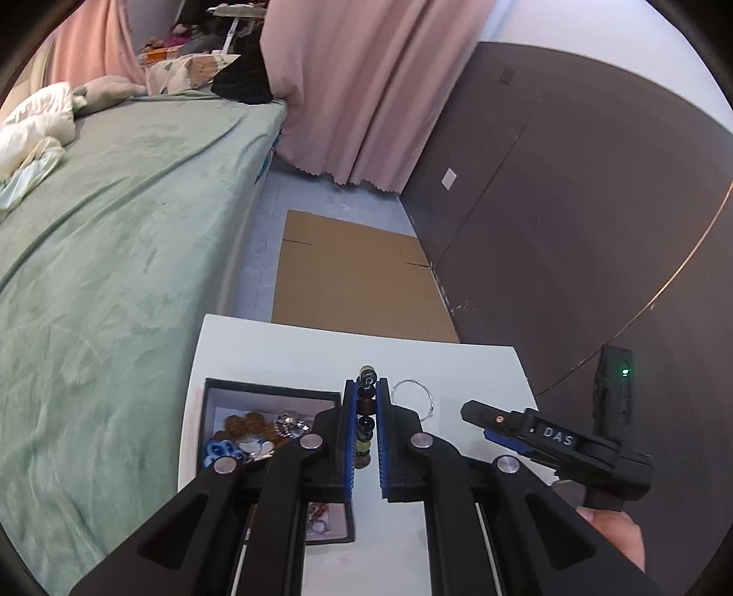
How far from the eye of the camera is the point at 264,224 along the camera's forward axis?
3.672ft

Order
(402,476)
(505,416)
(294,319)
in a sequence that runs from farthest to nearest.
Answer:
1. (294,319)
2. (505,416)
3. (402,476)

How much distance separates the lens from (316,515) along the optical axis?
18.6 centimetres

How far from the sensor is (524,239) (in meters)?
0.793

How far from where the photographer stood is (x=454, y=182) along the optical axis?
1.175 m

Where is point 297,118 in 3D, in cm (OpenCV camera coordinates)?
(-37.1, -103.8, 121.1)

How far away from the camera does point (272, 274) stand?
0.956 meters

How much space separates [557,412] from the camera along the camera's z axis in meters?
0.608

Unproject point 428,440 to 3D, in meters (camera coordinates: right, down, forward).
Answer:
(0.019, 0.039, 0.078)

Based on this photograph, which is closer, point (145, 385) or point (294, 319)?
point (145, 385)

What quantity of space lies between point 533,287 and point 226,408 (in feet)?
2.785

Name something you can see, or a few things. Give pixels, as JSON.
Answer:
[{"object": "dark-and-yellow beaded bracelet", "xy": [365, 413]}]

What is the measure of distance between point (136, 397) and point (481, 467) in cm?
27.7

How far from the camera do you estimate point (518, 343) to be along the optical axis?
0.789 m

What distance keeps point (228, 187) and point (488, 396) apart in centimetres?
56.4

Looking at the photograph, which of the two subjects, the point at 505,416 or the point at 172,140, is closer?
the point at 505,416

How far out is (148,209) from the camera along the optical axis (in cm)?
33.5

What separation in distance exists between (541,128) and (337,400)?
1065mm
